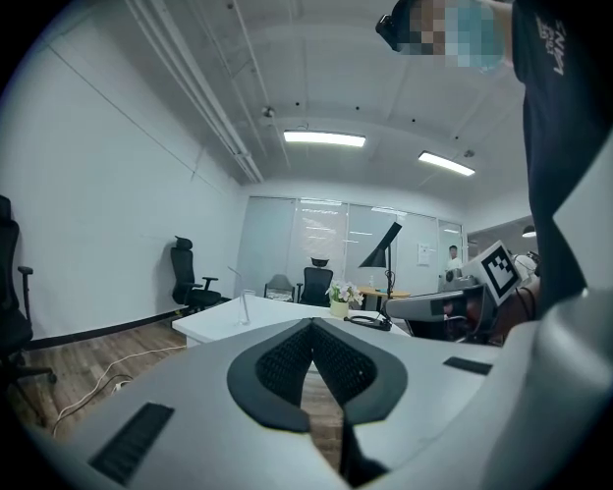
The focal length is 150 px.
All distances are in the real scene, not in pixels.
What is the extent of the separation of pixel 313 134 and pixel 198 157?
1.790 m

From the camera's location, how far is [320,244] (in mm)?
2884

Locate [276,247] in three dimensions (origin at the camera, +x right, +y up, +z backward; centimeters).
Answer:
(-60.1, -5.9, -293.7)

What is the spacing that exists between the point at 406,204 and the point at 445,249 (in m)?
1.413

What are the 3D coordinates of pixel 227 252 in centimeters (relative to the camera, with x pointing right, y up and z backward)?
(-167.0, -16.4, -292.2)

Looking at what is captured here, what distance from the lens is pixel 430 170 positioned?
276.6 centimetres

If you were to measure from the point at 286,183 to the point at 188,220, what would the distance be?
2092 mm

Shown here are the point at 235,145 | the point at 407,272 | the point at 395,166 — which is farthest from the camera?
the point at 395,166

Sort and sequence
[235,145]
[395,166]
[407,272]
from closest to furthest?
[235,145] → [407,272] → [395,166]

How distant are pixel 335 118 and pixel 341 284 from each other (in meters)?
2.733

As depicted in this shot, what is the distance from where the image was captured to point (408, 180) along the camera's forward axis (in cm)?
293.4

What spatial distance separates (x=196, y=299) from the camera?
1.436 metres

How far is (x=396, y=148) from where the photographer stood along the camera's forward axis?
2.521 meters

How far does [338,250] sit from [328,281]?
2.170 feet

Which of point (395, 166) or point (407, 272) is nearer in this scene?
point (407, 272)

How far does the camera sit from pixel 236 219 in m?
3.072

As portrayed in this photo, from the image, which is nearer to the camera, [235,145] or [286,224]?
[235,145]

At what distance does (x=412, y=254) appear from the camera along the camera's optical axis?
2.704 metres

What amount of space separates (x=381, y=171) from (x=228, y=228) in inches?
142.18

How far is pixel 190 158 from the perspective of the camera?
1665mm

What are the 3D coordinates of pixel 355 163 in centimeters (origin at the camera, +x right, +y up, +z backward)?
(111.0, 187.8, -307.0)

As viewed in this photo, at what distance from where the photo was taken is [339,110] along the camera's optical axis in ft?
6.728
